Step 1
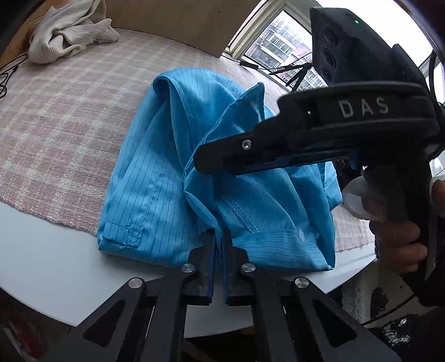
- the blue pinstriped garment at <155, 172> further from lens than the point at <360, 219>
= no
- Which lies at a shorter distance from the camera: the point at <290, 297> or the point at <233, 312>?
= point at <290, 297>
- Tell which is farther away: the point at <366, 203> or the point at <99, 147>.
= point at <99, 147>
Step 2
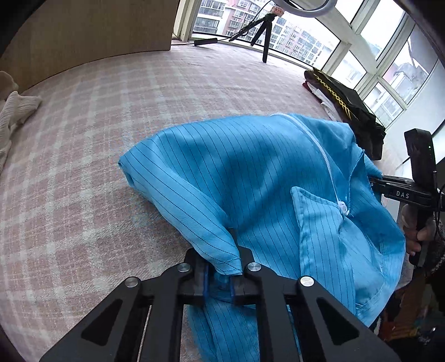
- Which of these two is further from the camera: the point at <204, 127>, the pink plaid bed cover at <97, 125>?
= pink plaid bed cover at <97, 125>
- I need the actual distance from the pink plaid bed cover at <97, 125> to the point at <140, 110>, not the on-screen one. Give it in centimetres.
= 6.2
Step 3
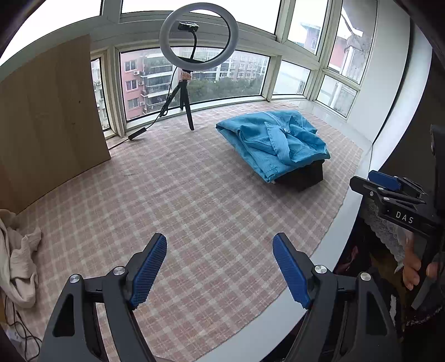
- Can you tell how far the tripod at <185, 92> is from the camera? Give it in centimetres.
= 52.7
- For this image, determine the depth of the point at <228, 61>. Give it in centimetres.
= 67.0
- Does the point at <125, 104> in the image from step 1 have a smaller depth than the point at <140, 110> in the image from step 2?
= yes
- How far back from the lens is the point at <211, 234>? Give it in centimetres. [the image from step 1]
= 11.2
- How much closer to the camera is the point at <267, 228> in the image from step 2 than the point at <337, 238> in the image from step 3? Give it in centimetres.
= 23.9
